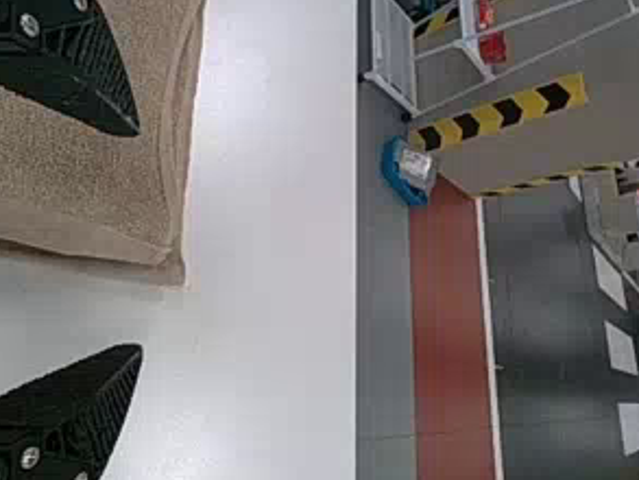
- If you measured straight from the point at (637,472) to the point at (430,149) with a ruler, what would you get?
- 18.0 feet
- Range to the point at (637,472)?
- 18.0 feet
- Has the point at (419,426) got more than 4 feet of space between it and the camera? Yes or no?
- yes
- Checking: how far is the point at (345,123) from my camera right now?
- 1.5 feet
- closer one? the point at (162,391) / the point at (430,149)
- the point at (162,391)
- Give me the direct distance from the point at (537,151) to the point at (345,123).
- 7.1 feet
